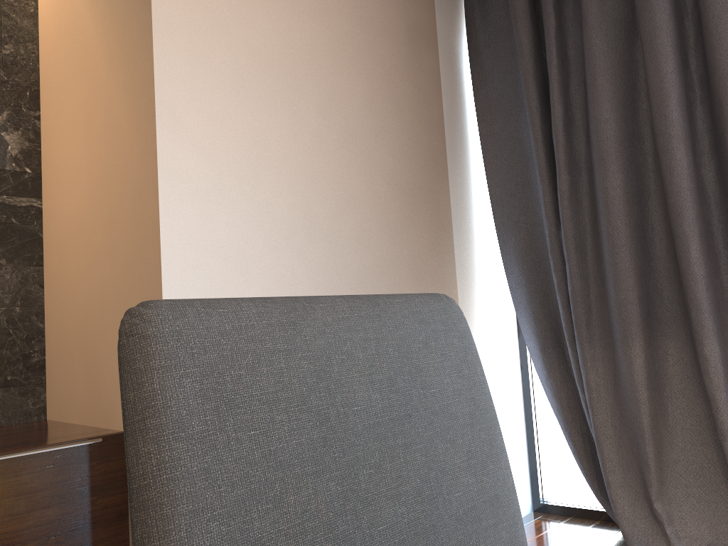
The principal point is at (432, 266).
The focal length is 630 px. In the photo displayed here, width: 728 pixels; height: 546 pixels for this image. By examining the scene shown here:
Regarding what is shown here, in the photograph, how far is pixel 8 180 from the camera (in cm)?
226

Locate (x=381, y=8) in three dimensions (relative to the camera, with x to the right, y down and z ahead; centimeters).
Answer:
(-21, -104, 251)

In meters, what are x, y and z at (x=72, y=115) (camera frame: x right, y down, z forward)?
(-1.23, -0.51, 2.13)

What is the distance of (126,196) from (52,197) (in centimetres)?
66

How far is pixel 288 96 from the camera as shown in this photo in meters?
2.07

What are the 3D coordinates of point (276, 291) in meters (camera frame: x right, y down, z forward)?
(-0.48, 0.08, 1.94)

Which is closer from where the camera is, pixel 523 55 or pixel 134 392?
pixel 134 392

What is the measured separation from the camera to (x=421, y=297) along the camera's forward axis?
0.66m

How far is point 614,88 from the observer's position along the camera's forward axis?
252cm

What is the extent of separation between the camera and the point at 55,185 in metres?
2.24

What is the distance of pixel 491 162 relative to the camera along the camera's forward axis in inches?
116

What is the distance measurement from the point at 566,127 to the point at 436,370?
2.24 meters

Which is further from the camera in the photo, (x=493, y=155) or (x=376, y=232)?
(x=493, y=155)

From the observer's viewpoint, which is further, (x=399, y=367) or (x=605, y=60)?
(x=605, y=60)

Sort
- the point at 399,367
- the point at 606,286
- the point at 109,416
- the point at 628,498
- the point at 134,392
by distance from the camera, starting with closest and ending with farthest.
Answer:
the point at 134,392 < the point at 399,367 < the point at 109,416 < the point at 628,498 < the point at 606,286

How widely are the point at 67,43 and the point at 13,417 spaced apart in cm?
132

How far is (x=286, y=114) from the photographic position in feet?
6.74

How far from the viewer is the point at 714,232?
235 cm

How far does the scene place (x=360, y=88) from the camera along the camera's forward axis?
2.36 meters

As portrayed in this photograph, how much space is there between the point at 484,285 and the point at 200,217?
1446mm

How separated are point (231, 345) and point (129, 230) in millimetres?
1513

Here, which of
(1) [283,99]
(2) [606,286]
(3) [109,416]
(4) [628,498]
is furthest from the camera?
(2) [606,286]

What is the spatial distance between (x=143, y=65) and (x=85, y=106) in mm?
442
